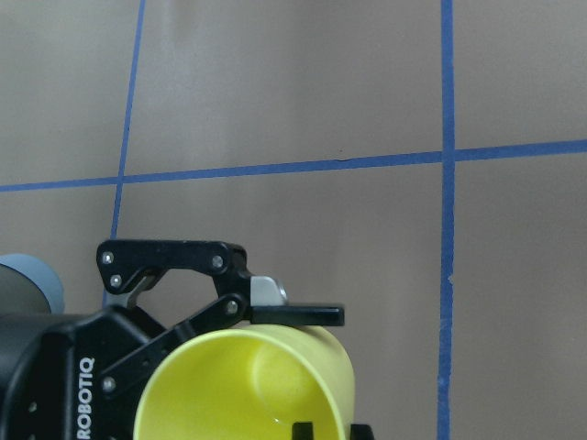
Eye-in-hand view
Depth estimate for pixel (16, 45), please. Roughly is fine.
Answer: 71cm
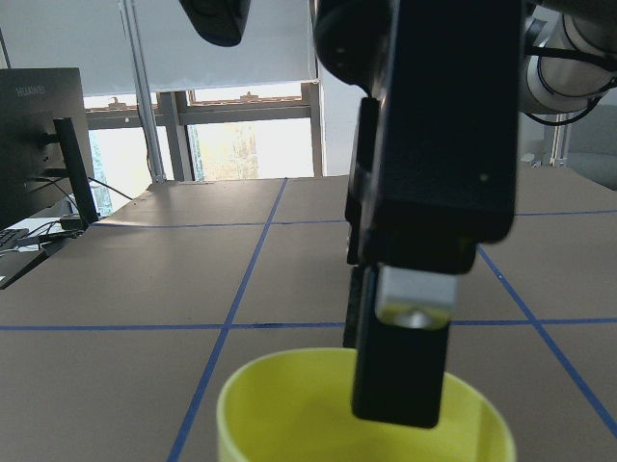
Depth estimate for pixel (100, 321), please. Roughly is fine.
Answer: 63cm
